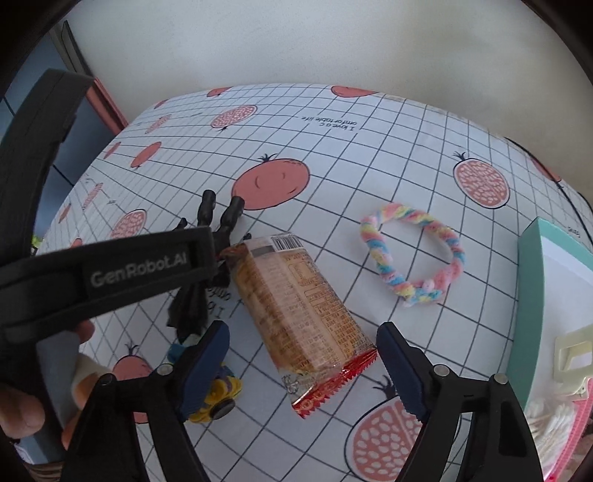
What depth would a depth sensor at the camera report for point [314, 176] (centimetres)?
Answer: Somewhere near 18.4 cm.
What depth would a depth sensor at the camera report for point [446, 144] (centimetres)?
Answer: Somewhere near 17.8 cm.
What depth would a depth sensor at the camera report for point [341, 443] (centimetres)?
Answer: Somewhere near 9.7 cm.
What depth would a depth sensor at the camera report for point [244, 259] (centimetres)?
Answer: Somewhere near 11.9 cm.
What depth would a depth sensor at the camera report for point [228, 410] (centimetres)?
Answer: Somewhere near 10.7 cm.
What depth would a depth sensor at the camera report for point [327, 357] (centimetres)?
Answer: Somewhere near 9.4 cm.
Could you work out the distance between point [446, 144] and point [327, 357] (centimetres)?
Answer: Approximately 23.1 cm.
